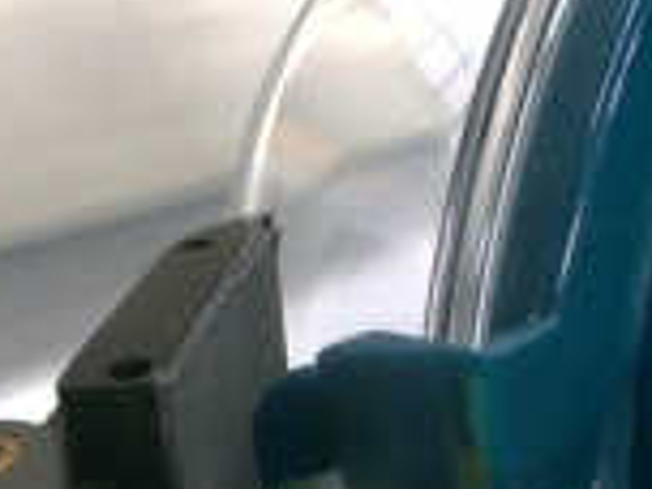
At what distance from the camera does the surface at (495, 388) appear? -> 7 centimetres
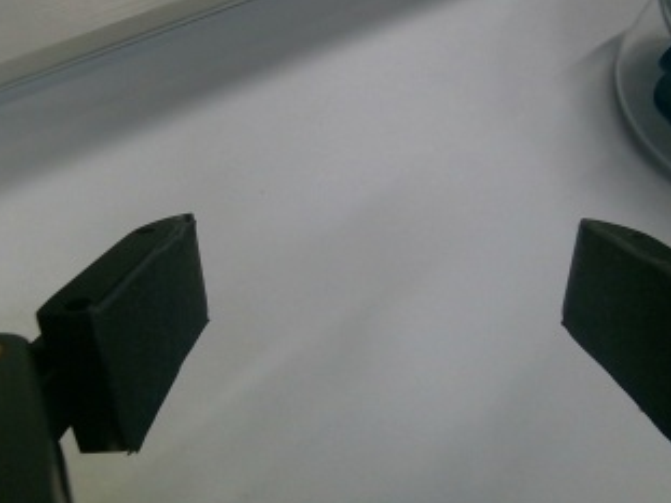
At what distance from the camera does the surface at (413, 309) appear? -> 19 centimetres
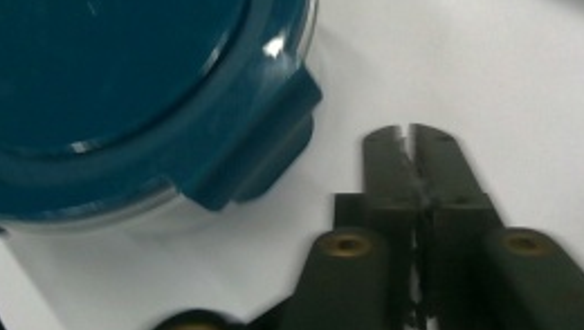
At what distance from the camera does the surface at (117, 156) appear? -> 15 centimetres
